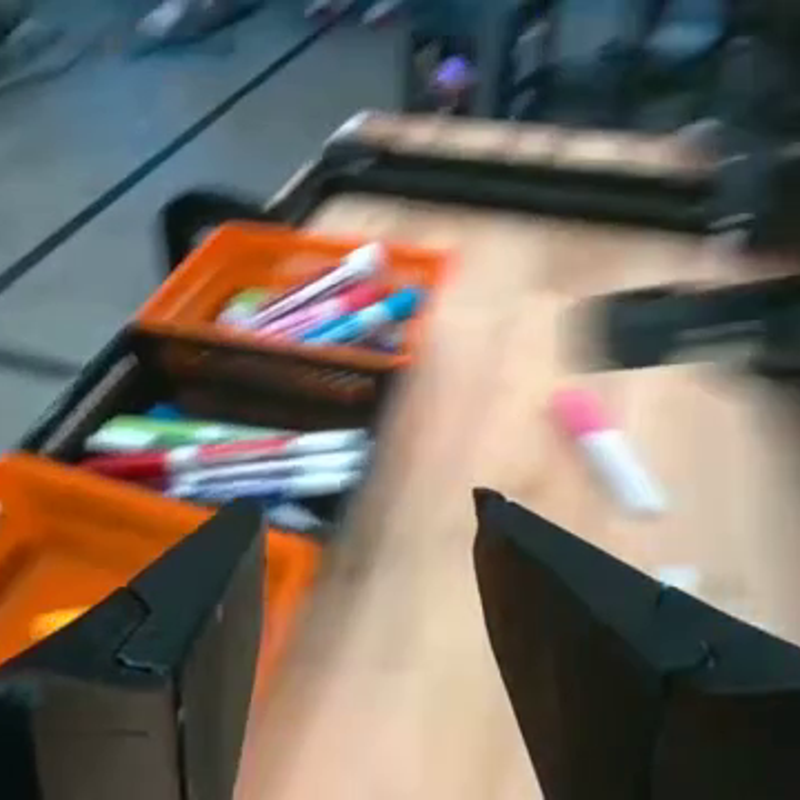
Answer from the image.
Input: Would pushing the blue-capped marker @ x=401, y=307 toward the gripper mean moving it rightward in the camera's view?
1: no
2: yes
Output: 1
Input: Which side of the orange bin @ x=45, y=534 would you tap to send it toward the middle of the picture, left or right?
1: left
2: right
Output: 1
Input: If you faced the camera, which of your ears, right or left, would be farther from the orange bin @ x=45, y=534?
1: left
2: right
Output: 1
